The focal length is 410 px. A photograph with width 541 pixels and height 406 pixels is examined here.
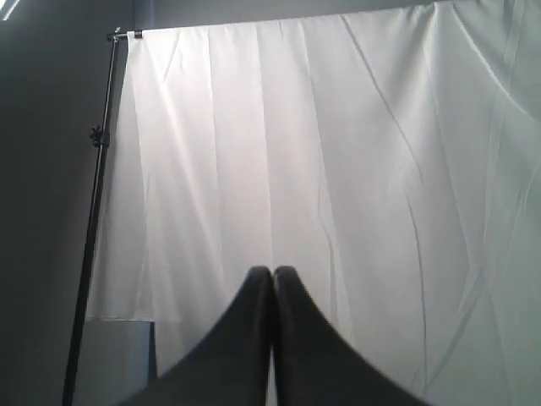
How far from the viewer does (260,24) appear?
852 mm

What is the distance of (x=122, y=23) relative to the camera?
1.095 metres

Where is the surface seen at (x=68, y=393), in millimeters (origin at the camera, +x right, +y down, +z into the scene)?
(-382, 398, 799)

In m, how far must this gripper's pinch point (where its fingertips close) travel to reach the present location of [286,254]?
0.716

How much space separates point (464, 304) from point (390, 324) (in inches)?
5.38

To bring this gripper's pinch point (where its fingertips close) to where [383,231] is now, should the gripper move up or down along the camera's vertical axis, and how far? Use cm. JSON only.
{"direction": "down", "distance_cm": 5.8}

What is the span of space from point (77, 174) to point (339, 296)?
24.65 inches

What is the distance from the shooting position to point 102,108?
3.345 feet

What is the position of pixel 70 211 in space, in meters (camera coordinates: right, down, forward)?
(-0.435, 0.059, 0.919)

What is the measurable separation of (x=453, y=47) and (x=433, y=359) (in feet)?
1.947

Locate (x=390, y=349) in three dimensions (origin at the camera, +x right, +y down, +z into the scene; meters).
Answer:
(0.222, 0.305, 0.772)

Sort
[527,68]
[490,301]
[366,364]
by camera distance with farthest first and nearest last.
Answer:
[527,68] > [490,301] > [366,364]

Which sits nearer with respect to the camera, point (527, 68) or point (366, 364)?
point (366, 364)

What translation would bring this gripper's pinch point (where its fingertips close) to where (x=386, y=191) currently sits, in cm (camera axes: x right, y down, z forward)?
(22.5, -1.8, 68.4)

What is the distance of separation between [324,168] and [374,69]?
21.9cm

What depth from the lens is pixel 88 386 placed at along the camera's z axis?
0.960 meters

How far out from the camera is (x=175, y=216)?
34.63 inches

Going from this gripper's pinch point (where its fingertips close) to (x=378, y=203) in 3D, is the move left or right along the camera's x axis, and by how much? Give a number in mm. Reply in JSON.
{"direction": "right", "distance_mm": 209}

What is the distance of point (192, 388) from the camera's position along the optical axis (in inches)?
2.44

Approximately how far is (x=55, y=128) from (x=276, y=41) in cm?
49.1

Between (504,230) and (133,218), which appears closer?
(504,230)

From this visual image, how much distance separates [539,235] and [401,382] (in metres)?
0.368

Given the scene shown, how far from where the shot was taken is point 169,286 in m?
0.898

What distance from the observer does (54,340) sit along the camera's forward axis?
88.9 cm

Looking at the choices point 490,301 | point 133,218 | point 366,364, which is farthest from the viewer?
point 133,218

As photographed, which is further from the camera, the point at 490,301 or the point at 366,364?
the point at 490,301

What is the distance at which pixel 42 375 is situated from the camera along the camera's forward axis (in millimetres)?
863
